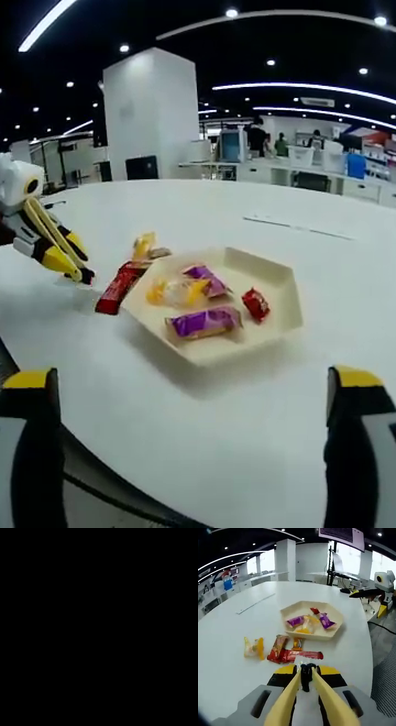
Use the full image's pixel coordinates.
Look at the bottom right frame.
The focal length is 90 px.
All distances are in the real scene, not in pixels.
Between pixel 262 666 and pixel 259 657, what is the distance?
23 mm

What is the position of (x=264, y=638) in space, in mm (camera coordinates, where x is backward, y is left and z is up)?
(-248, 96, -33)

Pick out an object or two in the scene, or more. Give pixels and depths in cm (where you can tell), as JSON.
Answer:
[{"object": "red bar", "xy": [302, 653], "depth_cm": 18.7}, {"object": "white table", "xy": [215, 652]}, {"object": "tray", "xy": [312, 616]}]

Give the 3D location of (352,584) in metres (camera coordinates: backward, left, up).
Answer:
(-3.025, -2.489, 1.981)

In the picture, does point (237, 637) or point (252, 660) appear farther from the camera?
point (237, 637)

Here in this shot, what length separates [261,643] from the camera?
191 mm

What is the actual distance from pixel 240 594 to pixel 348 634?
0.97 m

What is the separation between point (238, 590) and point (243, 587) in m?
0.19

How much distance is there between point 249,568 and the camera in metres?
4.33

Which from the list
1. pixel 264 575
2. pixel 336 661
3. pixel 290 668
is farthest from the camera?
pixel 264 575

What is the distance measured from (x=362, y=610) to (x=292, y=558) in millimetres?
4557

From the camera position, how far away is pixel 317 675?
0.254ft

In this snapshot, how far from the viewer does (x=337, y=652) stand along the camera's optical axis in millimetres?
194

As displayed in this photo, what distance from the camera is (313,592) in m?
0.56

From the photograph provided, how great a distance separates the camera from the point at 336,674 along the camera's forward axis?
74mm

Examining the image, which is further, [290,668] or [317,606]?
[317,606]

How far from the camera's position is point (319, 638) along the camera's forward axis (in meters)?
0.21

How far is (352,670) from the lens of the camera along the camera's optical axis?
150 millimetres
